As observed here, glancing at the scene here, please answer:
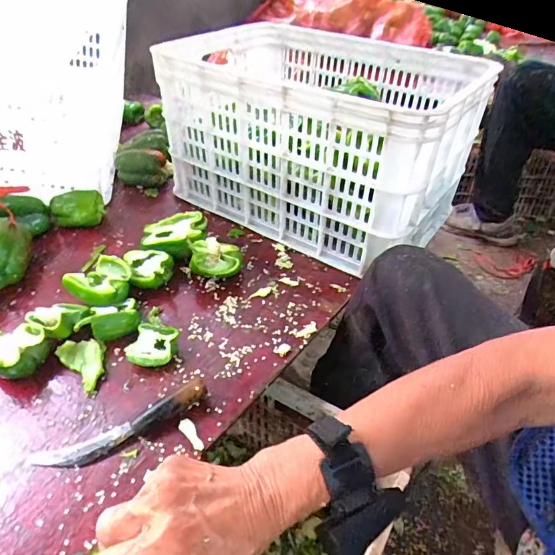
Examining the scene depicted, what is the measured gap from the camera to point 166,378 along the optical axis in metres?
0.553

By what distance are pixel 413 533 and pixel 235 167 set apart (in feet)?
2.323

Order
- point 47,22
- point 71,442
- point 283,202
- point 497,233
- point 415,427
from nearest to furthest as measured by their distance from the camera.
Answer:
point 415,427 → point 71,442 → point 283,202 → point 47,22 → point 497,233

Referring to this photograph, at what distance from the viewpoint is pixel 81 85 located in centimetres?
111.8

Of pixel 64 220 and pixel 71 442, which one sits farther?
pixel 64 220

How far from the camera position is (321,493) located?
11.64 inches

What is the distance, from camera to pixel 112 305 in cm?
61.2

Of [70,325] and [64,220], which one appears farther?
[64,220]

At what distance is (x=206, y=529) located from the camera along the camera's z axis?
265 mm

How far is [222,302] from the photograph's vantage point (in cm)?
66.2

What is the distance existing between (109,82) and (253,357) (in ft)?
2.928

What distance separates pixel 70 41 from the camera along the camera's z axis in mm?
1053

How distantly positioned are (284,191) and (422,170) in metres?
0.232

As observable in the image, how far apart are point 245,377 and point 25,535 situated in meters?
0.277

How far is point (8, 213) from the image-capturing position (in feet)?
2.400

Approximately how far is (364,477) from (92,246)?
656mm

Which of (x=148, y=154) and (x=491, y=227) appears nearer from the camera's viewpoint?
(x=148, y=154)

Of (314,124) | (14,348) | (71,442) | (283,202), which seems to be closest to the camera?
(71,442)

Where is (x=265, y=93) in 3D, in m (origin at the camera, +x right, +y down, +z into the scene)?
(-0.019, -0.276, 0.634)

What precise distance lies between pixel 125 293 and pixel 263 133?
33.6 cm

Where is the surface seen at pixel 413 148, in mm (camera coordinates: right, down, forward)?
(179, -170, 554)

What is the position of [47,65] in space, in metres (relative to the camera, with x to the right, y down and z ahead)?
(-0.595, -0.548, 1.090)

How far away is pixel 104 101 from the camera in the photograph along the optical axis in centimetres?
113.2
